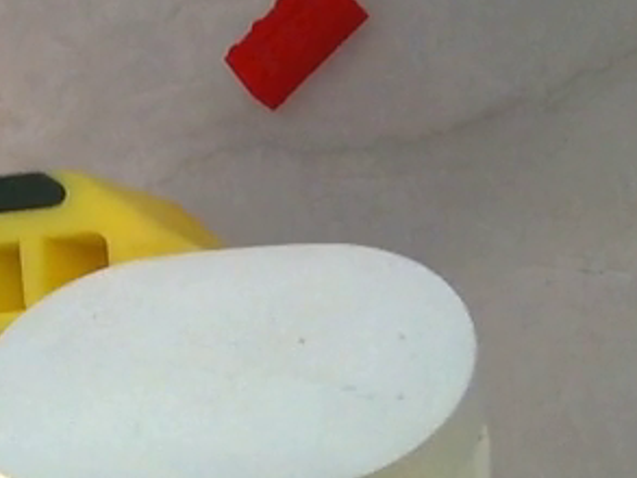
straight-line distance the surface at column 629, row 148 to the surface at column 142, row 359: 11 inches
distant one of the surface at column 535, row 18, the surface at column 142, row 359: the surface at column 535, row 18
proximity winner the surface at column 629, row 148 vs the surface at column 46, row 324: the surface at column 46, row 324
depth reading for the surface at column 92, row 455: 3 inches
